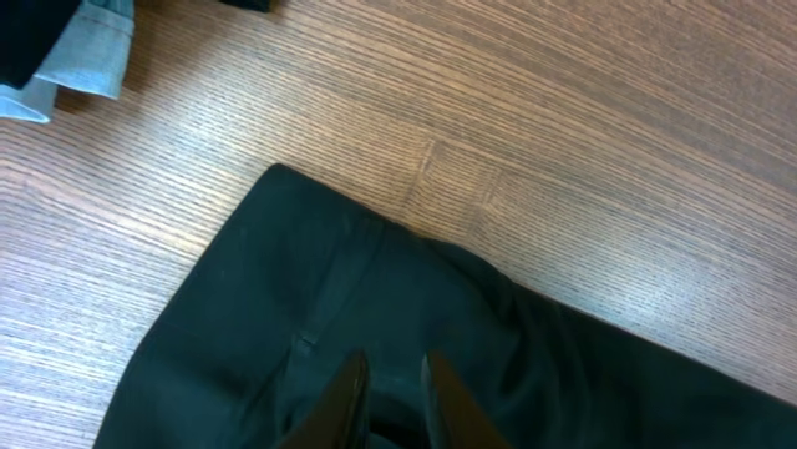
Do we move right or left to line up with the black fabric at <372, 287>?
left
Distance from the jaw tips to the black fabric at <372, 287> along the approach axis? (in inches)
approximately 3.7 inches
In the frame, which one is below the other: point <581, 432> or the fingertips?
point <581, 432>
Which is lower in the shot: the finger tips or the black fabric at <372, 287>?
the finger tips
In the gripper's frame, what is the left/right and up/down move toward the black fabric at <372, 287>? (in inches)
left: 0.5 inches / down: 1.7 inches
